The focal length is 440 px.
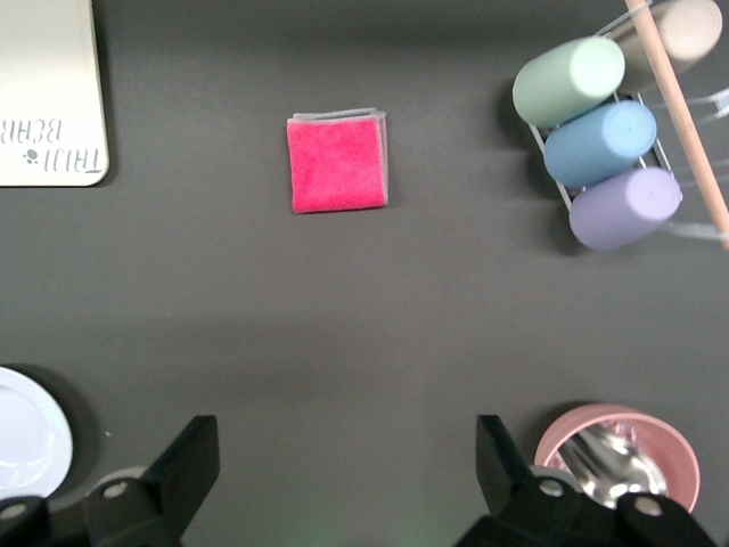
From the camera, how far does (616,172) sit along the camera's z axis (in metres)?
0.433

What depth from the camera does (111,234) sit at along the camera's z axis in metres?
0.595

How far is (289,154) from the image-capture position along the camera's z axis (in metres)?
0.565

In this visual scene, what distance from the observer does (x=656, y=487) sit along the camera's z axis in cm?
57.4

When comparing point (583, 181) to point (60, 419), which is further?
point (60, 419)

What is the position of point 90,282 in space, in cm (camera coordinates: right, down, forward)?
(-38.7, 1.0, 60.9)

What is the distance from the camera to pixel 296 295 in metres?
0.600

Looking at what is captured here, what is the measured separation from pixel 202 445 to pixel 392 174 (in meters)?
0.473

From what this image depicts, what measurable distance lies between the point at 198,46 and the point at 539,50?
42.0 cm

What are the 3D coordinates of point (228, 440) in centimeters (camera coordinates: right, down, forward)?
(-20.5, 24.2, 64.3)

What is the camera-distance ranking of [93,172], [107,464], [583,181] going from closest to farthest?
[583,181], [93,172], [107,464]

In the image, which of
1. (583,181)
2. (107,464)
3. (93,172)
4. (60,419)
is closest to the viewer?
(583,181)

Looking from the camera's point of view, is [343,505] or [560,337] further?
[343,505]

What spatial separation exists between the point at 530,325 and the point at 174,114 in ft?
1.781

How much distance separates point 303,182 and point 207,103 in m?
0.162

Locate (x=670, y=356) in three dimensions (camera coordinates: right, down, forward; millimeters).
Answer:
(412, 110, 595)

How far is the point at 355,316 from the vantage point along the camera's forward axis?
60.2cm

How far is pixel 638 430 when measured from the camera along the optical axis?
1.889 ft

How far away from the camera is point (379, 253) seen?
0.585 m

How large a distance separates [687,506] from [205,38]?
0.858 metres

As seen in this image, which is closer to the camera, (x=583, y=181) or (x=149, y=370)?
(x=583, y=181)

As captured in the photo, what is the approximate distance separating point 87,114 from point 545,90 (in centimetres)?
55.5

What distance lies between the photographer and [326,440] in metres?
0.636
